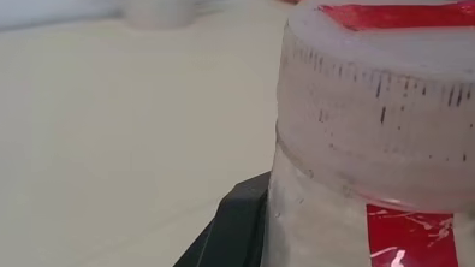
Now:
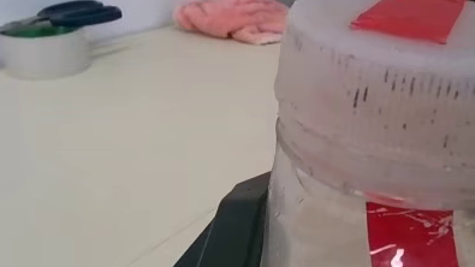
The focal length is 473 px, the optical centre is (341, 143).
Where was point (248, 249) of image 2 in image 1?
on the gripper
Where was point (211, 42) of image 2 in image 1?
hidden
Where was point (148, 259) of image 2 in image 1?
hidden
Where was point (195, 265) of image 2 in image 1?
on the gripper
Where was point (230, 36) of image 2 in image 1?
hidden
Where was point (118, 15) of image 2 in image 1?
out of view
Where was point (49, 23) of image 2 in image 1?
out of view
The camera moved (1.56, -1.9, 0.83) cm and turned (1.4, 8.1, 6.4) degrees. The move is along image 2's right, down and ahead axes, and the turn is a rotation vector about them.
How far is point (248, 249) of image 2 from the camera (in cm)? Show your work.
In image 1: it moves with the camera, so can't triangulate
Depth ~ 6.6 cm
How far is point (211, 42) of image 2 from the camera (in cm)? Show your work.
In image 1: hidden, so can't triangulate
Depth ~ 66.1 cm
